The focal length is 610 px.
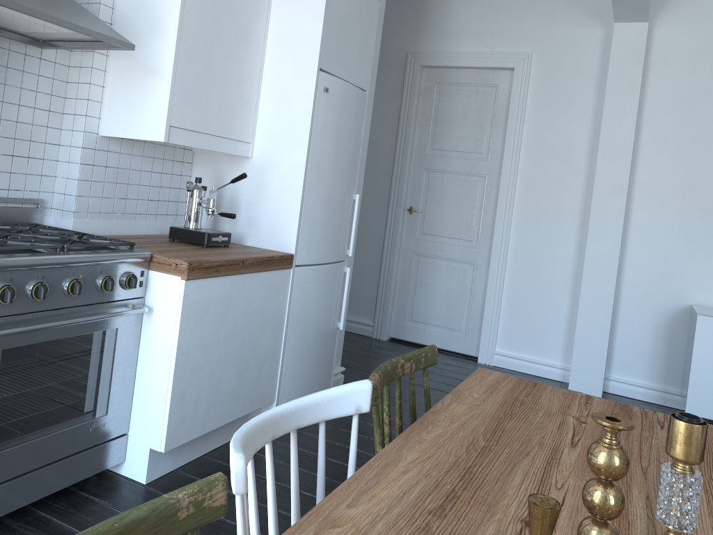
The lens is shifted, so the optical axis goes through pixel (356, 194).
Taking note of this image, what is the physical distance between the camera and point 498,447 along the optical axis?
1.32 m

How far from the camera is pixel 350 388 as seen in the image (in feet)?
4.03

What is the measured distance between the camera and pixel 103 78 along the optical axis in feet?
8.98

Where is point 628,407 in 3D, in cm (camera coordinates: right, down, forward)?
(77, 60, 173)

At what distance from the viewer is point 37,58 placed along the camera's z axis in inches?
102

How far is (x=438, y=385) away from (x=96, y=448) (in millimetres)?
2408

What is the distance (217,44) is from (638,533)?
2.46 m

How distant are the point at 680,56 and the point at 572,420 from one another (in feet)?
12.0

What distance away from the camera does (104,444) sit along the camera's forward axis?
2.31 meters

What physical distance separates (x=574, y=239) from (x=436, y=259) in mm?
1118

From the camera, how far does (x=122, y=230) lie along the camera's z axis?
2.93 meters

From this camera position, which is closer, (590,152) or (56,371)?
(56,371)

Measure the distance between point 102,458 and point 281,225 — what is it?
1.28 metres

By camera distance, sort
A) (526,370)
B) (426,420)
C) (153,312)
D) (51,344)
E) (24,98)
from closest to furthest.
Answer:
1. (426,420)
2. (51,344)
3. (153,312)
4. (24,98)
5. (526,370)

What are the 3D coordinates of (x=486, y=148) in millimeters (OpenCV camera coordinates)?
(1059, -378, 5000)

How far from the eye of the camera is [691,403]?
375 centimetres

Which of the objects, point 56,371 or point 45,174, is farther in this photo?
point 45,174

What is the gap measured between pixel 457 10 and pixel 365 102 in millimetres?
1972

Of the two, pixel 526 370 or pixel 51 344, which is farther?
pixel 526 370

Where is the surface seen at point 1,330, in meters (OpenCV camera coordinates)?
(-1.05, 0.40, 1.82)

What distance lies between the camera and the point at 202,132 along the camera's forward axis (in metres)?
2.80

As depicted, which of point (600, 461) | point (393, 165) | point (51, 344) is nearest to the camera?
point (600, 461)

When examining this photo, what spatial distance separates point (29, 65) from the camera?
2566 mm
